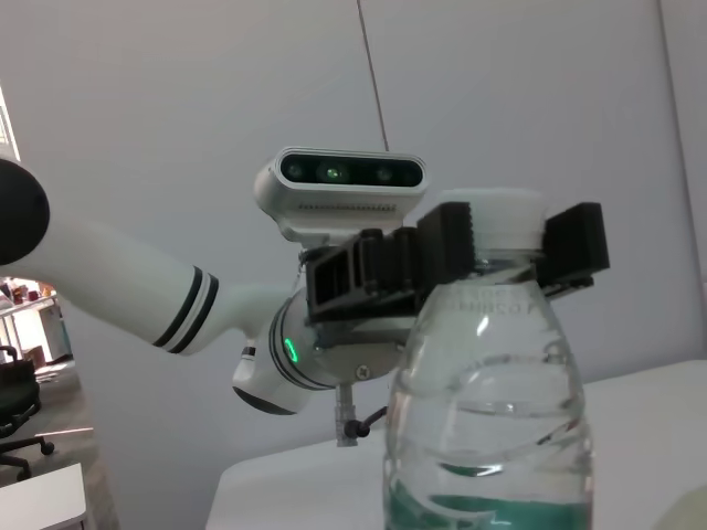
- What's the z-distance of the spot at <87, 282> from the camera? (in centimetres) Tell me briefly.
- From the viewpoint of this photo, the spot at <87, 282> is 41.5 centimeters away.
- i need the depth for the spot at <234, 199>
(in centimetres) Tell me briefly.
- Seen from the camera, the spot at <234, 199> lies at a depth of 75.6 centimeters.
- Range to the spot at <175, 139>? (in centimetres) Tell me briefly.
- In this image, the depth of the spot at <175, 139> is roughly 74.1 centimeters.
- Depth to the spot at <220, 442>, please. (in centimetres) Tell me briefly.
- The distance between the lens and the spot at <220, 442> is 78.3 centimeters.
